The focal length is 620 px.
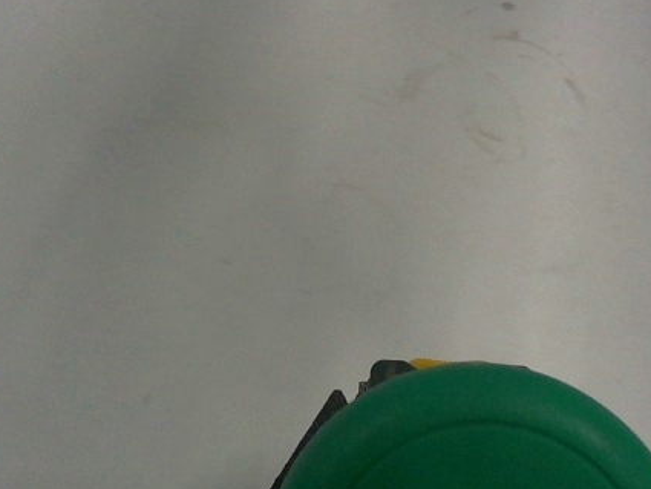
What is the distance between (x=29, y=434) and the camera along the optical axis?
0.170m

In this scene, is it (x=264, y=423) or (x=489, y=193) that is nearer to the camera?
(x=264, y=423)

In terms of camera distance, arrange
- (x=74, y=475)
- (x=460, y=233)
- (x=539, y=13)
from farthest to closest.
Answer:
(x=539, y=13) > (x=460, y=233) > (x=74, y=475)

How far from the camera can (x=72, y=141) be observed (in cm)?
21.2

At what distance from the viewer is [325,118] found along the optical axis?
8.48 inches

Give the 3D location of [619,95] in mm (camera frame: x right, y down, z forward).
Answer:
(110, -56, 225)

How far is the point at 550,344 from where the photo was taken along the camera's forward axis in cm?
17.9

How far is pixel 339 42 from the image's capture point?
232mm

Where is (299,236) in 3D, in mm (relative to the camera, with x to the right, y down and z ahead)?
(-8, -2, 195)

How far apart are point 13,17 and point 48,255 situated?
0.329 ft

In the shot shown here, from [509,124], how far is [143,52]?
0.133m

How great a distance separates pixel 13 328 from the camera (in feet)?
0.600

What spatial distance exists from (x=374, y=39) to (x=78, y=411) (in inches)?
6.36

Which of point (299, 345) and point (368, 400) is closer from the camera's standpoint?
point (368, 400)

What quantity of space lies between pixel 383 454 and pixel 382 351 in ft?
0.394

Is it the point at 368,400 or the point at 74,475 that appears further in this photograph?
the point at 74,475

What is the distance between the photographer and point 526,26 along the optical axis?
0.239 meters

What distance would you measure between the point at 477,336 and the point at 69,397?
0.117 metres

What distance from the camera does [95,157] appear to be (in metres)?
0.209

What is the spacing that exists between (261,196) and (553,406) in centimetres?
15.1

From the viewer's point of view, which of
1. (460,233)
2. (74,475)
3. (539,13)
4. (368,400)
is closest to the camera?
(368,400)

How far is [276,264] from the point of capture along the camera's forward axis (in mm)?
191

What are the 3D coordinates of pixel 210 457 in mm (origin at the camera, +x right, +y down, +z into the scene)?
(-31, 58, 167)
